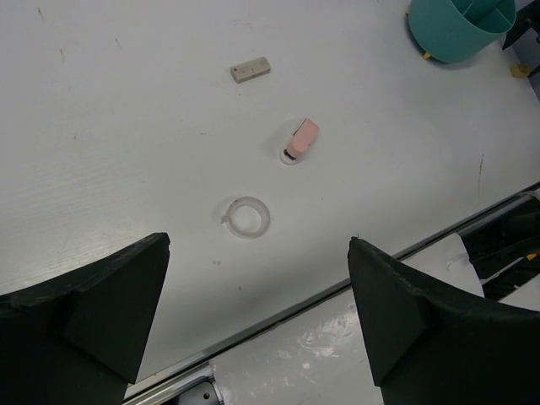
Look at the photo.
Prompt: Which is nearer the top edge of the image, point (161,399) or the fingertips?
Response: The fingertips are nearer the top of the image than point (161,399).

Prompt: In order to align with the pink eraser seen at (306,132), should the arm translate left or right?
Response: Pretty sure it's right.

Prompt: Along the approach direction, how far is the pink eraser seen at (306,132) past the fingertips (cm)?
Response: 25.9 cm along the approach axis.

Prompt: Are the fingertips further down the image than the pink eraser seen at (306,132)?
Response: Yes.

